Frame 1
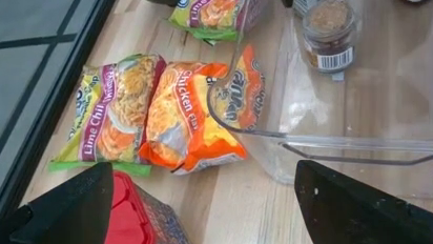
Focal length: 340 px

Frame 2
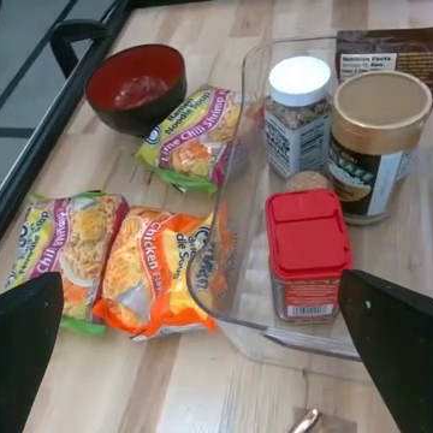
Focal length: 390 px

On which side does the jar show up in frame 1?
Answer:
right
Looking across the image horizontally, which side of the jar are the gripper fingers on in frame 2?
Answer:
left
